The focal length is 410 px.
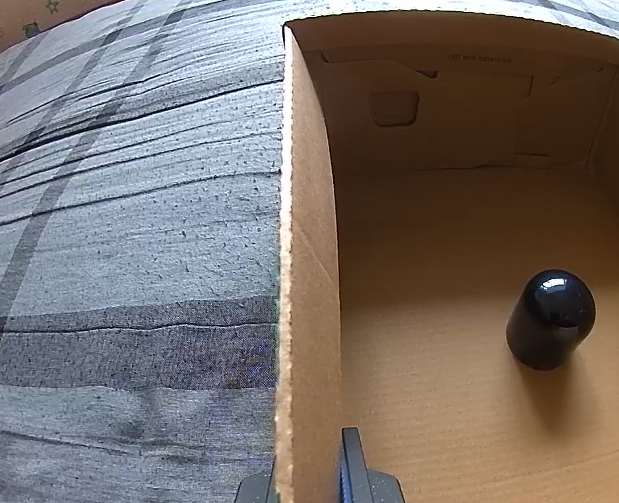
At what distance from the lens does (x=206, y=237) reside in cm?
25.5

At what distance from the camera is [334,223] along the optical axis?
0.144 m

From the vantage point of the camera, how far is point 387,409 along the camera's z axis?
6.73 inches

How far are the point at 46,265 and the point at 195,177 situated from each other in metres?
0.134

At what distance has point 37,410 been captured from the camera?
0.189 m

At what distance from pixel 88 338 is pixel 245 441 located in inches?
4.81

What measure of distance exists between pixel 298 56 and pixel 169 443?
0.643 feet

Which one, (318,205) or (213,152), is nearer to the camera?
(318,205)

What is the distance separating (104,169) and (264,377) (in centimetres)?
25.8

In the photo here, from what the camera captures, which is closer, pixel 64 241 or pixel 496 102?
pixel 496 102

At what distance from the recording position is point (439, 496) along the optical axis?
0.467 feet

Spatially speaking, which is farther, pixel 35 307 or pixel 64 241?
pixel 64 241

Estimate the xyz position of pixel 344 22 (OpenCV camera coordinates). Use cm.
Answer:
(1.8, -12.7, 19.7)

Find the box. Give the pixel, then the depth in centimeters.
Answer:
(305, 277), 9.7 centimeters

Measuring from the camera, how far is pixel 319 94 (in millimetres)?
227

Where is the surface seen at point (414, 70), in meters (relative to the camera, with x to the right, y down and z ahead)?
(0.060, -0.110, 0.219)

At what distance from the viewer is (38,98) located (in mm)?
500

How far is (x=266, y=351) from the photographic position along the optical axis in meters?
0.197
